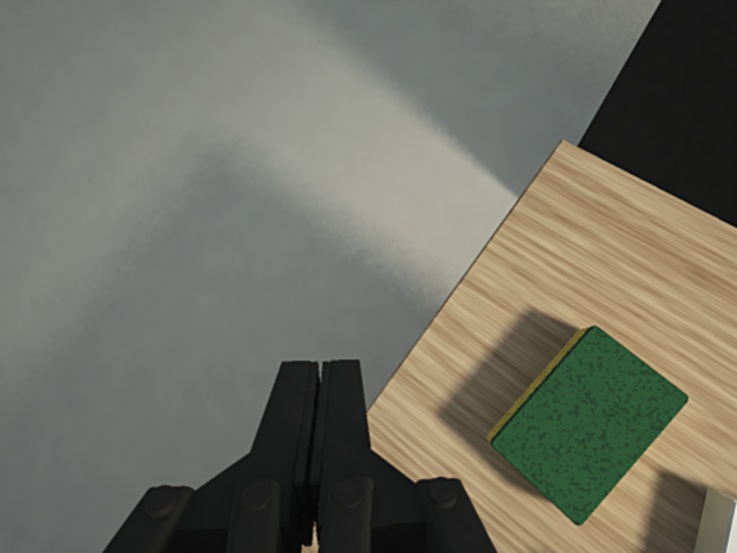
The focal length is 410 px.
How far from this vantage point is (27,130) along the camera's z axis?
145.5 cm

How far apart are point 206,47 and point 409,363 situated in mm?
1472

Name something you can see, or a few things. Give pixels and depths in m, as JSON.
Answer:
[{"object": "sponge", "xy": [586, 422], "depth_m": 0.245}]

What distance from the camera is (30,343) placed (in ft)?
4.157

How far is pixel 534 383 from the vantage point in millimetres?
273

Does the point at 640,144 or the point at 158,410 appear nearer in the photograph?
the point at 640,144

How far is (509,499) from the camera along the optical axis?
10.64 inches

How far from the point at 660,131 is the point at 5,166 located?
1890mm

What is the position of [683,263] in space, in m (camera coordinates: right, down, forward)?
(0.213, -0.009, 0.280)

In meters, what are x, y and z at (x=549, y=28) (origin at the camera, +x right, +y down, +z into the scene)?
(0.508, -0.695, 1.158)

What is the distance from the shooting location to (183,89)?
53.57 inches

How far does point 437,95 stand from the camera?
1.181m

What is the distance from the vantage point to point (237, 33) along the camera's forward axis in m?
1.366

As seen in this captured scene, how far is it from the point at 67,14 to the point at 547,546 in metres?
2.114

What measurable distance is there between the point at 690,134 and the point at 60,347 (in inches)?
62.03

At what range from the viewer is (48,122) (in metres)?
1.444

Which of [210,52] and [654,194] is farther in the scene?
[210,52]

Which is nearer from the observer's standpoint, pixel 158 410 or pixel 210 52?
pixel 158 410
